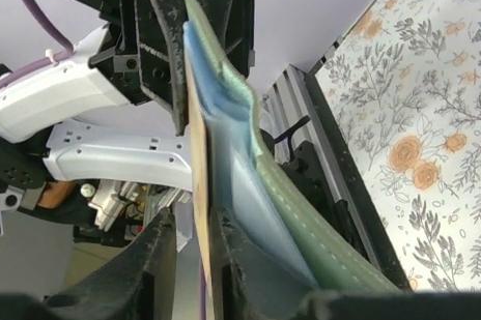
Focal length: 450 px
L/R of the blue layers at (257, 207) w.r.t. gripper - right
